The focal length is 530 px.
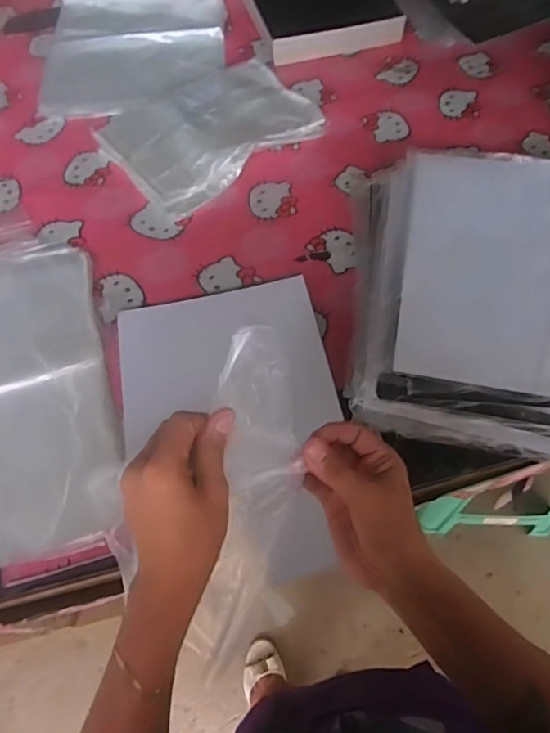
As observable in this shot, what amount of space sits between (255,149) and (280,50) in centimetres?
32.8

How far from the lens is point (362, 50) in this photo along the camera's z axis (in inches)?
41.43

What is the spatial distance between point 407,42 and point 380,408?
830 millimetres

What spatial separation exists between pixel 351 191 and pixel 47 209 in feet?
1.559

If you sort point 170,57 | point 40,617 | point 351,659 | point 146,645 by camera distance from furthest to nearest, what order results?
point 351,659 → point 170,57 → point 40,617 → point 146,645

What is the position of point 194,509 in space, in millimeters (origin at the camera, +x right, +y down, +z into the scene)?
(-53, 97, 360)

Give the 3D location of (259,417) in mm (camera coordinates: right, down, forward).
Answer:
(-10, 38, 395)

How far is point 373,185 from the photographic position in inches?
31.81

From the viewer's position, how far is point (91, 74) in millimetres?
1037

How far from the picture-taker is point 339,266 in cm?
76.6

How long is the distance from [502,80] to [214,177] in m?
0.583

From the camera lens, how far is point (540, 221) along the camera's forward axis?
66.8 cm

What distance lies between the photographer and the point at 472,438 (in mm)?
579

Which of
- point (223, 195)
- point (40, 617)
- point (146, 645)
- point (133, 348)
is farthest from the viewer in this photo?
point (223, 195)

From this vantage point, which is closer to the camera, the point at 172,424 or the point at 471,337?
the point at 172,424

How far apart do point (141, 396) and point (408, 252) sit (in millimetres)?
384

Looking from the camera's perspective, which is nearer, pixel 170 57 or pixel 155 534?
pixel 155 534

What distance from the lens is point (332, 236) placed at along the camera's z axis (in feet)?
2.620

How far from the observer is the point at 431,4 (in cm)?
106.4

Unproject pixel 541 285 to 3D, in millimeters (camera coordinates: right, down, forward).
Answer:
(327, -98, 630)

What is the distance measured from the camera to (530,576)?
1.356m

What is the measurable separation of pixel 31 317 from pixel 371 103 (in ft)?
2.243
